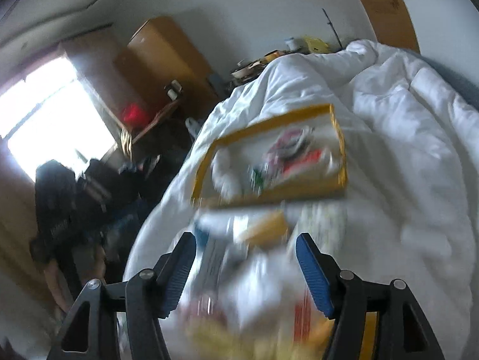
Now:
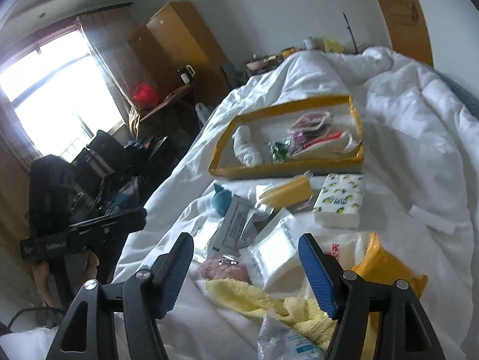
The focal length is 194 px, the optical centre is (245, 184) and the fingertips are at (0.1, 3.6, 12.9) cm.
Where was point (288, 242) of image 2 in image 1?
[260, 286]
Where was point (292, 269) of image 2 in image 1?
[265, 312]
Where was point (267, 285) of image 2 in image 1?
[242, 328]
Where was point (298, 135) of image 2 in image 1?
[275, 160]
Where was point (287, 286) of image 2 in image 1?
[261, 329]
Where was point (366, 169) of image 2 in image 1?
[353, 190]
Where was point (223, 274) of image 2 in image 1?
[202, 315]
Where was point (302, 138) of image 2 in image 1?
[279, 163]
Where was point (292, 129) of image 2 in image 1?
[269, 152]
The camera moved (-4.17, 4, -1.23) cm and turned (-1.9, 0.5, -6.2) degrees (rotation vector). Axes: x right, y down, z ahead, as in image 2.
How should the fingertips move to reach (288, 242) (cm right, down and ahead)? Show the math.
In image 1: (260, 286)
Lens distortion: large, but it has little effect on this depth
Without the rotation = (260, 286) rotated by (1.9, -0.5, 6.2) degrees = (247, 279)
Disparity in x = 247 − 288 = -41 px
Pixels from centre = 247 − 245 = 2 px
Depth = (focal length × move right − pixels from centre × move ahead) / disparity = (194 × (-4.17) − 2 × (-1.23)) / (-41) = (-808.98 − (-2.46)) / (-41) = -806.52 / (-41) = 19.7 cm
Right of the camera ≈ 4.6 cm
Down from the camera ≈ 6.2 cm
From the fingertips = (right, down, depth) − fingertips = (4.6, 6.2, 19.7) − (0.1, 3.6, 12.9) = (4.5, 2.6, 6.8) cm
Between the fingers? no
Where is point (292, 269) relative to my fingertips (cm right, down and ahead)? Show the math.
In image 1: (265, 312)
Lens distortion: too large to triangulate
Estimated depth ≈ 18.4 cm
Right of the camera ≈ 4.8 cm
Down from the camera ≈ 8.8 cm
From the fingertips = (right, down, depth) − fingertips = (4.8, 8.8, 18.4) − (0.1, 3.6, 12.9) = (4.7, 5.2, 5.5) cm
Between the fingers? no
